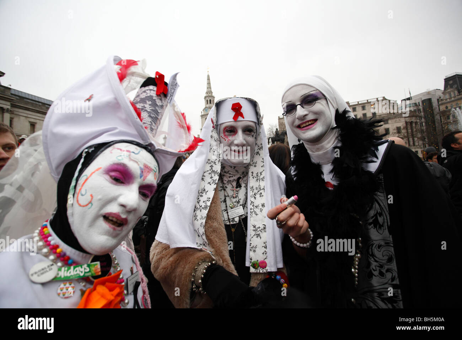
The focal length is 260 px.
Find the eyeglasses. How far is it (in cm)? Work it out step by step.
Position in the image: (303, 104)
Opposite edges: (282, 113), (324, 96)
Size in pixels = √((324 - 282)² + (113 - 96)²) = 45 px
Real size ≈ 13.8 cm
Distance = focal length × real size / size in pixels = 260 × 13.8 / 45 = 79.7 cm
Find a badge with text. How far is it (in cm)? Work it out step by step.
Position in the image: (78, 271)
Opposite edges: (53, 279), (99, 267)
Size in pixels = √((99 - 53)² + (279 - 267)²) = 48 px
Real size ≈ 9.9 cm
Distance = focal length × real size / size in pixels = 260 × 9.9 / 48 = 53.6 cm
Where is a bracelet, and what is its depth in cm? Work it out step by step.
Position in the image: (200, 275)
Opposite edges: (194, 291), (204, 261)
Size in pixels = √((204 - 194)² + (291 - 261)²) = 32 px
Real size ≈ 8.7 cm
Distance = focal length × real size / size in pixels = 260 × 8.7 / 32 = 70.7 cm
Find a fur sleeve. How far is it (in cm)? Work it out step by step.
Position in the image: (178, 273)
Opposite edges: (157, 240), (196, 307)
Size in pixels = √((196 - 157)² + (307 - 240)²) = 78 px
Real size ≈ 22.3 cm
Distance = focal length × real size / size in pixels = 260 × 22.3 / 78 = 74.3 cm
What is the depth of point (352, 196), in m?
0.726
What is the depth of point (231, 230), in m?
0.855
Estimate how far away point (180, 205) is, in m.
0.803
